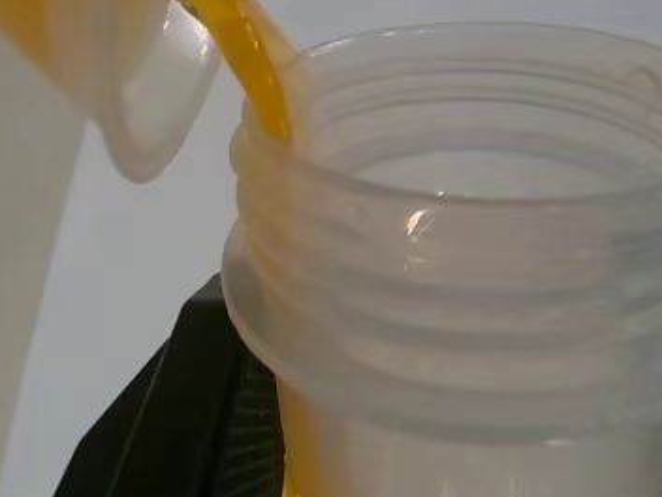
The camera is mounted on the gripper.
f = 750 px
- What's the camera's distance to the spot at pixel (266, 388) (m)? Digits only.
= 0.072
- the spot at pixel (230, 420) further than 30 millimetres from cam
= Yep.
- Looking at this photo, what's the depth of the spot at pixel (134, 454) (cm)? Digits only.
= 6.6
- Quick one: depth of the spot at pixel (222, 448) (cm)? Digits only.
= 6.5
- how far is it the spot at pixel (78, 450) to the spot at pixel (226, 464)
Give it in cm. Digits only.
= 1.4
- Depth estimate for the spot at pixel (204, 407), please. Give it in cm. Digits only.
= 6.6
